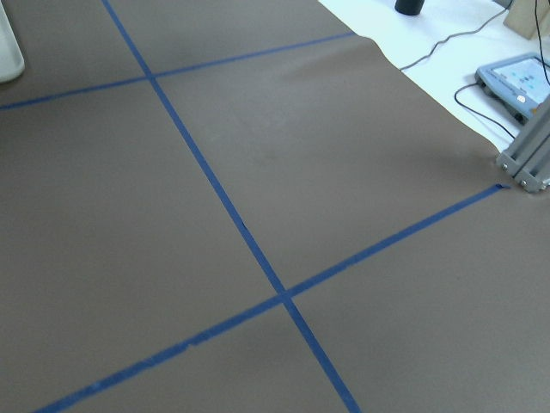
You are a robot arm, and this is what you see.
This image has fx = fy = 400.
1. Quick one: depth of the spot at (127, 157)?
49.8 centimetres
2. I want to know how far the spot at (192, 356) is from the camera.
35.8 centimetres
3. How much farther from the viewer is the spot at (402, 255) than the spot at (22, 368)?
11.8 centimetres
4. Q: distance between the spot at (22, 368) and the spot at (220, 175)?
28.0 centimetres
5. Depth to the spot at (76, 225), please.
42.8 centimetres
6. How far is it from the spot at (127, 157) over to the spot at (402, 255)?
35.4 centimetres
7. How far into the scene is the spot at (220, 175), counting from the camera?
49.7 centimetres
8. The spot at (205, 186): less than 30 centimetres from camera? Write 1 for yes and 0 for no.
0
